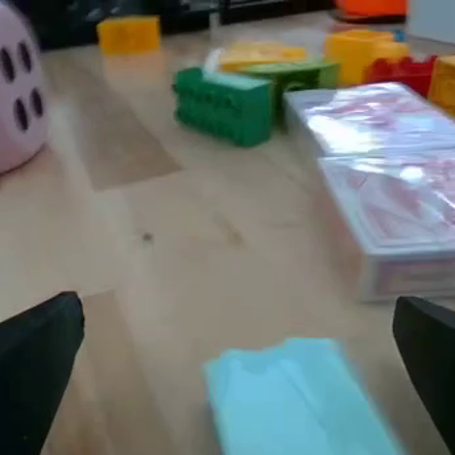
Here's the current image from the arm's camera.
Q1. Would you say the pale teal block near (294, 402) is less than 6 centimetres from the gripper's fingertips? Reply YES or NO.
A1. YES

